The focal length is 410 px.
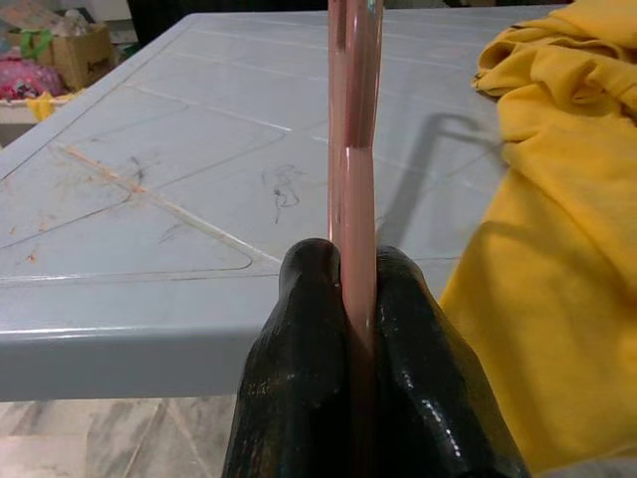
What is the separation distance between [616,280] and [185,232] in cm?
17.3

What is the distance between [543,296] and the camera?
0.146 m

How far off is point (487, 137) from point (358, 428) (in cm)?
24.5

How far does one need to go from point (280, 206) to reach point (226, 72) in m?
0.252

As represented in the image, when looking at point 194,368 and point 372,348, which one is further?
point 194,368

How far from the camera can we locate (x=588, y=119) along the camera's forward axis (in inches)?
9.43

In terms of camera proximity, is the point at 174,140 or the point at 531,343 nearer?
the point at 531,343

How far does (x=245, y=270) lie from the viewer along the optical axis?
0.168 m

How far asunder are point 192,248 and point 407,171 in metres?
0.123

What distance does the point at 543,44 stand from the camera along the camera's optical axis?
30.0cm

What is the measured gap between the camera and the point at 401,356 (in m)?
0.060

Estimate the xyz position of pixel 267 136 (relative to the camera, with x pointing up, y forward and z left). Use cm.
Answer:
(6.8, 26.8, 3.7)

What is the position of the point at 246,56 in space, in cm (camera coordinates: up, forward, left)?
(20.1, 44.1, 8.3)

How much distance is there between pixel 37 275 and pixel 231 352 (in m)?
0.091

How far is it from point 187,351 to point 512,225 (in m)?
0.143

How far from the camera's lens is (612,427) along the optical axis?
0.120 metres

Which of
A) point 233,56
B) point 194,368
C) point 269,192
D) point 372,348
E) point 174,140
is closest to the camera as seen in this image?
point 372,348

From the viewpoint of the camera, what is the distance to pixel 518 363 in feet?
0.433

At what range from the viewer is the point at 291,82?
1.189 ft

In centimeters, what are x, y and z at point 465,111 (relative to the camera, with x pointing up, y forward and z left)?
(9.7, 30.5, -10.7)

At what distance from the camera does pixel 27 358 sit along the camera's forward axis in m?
0.143

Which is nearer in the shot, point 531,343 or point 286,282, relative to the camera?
point 286,282

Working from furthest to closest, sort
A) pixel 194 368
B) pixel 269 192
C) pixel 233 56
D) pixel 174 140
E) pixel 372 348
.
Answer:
pixel 233 56 > pixel 174 140 > pixel 269 192 > pixel 194 368 > pixel 372 348
